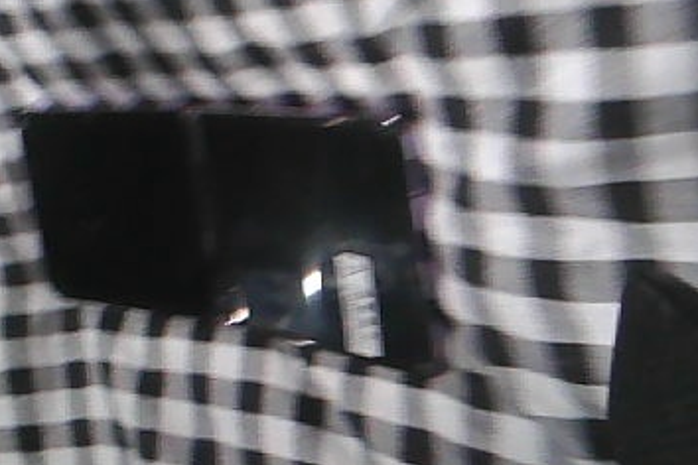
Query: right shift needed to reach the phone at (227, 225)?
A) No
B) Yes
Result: A)
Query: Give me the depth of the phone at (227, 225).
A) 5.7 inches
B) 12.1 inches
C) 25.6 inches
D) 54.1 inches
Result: B)
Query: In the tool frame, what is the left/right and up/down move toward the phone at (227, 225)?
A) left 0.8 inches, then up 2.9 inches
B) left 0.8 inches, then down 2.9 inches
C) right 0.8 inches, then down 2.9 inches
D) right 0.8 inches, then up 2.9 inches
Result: B)
